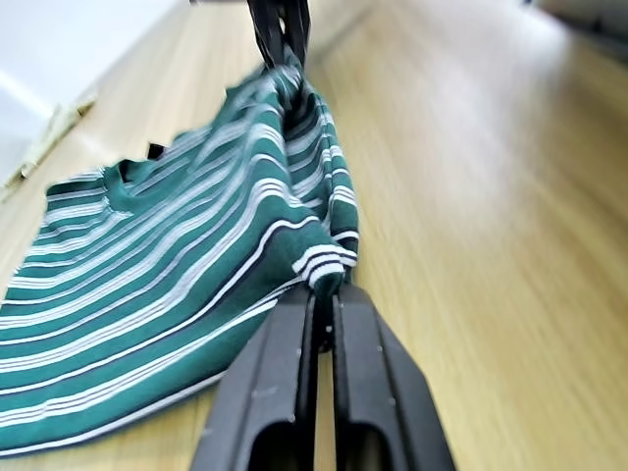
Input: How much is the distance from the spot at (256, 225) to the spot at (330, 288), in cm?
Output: 5.1 centimeters
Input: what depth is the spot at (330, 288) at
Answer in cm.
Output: 9.4 centimeters
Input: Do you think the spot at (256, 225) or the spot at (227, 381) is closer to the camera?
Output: the spot at (227, 381)
